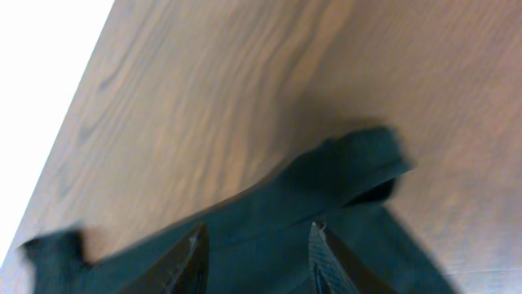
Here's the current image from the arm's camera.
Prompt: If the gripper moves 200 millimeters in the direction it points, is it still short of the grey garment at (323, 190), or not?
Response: No.

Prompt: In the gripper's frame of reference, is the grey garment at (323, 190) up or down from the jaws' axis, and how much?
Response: Down by 37 millimeters.

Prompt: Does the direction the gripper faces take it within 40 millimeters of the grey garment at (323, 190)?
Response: No.

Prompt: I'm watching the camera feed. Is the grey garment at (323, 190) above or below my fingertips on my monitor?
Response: Above.

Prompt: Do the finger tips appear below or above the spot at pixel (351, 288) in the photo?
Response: Above.

